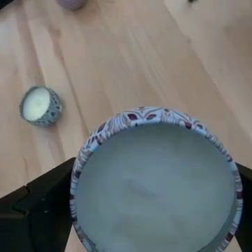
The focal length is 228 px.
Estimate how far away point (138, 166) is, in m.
0.075
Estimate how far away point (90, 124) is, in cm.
34.1
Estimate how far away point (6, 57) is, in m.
0.445
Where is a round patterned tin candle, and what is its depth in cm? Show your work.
Position in the image: (155, 183)
Endpoints: (71, 179), (240, 179)
Size in the image = 240 - 71 = 169 px
Real size ≈ 5.7 cm
Depth = focal length · real size / size in the image = 228 · 5.7 / 169 = 7.7 cm
